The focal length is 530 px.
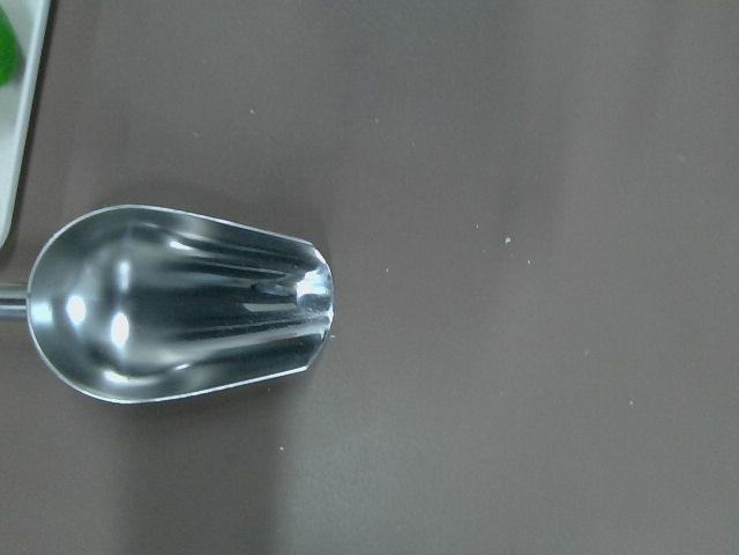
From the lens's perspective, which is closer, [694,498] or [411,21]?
[411,21]

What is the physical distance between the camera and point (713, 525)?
31.7cm

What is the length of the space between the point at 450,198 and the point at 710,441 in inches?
8.28

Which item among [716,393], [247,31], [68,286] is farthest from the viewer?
[716,393]

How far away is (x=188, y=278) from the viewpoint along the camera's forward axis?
0.272 meters

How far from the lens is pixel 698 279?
307 mm

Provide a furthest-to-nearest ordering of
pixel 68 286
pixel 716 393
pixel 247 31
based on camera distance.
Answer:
pixel 716 393 > pixel 247 31 > pixel 68 286

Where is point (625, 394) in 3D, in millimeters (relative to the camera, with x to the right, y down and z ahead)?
(148, 69, 310)

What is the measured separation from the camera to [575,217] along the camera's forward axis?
302 millimetres

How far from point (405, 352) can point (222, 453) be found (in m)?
0.120

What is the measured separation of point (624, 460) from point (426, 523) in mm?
121

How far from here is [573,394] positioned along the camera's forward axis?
0.309 m

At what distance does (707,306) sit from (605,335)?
0.203 ft

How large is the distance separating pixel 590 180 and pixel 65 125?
29.3 centimetres

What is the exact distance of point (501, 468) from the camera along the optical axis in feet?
1.018

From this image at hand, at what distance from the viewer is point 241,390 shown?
302 mm

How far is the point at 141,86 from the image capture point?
0.291 m

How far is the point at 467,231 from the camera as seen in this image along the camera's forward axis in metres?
0.301

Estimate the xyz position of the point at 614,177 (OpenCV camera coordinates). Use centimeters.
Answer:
(13.8, -5.5, 30.1)

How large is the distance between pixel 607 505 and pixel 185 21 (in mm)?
365

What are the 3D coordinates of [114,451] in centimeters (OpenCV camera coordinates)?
(-14.5, 10.0, 30.2)

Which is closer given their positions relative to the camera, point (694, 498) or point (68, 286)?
point (68, 286)

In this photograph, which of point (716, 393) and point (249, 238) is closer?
point (249, 238)
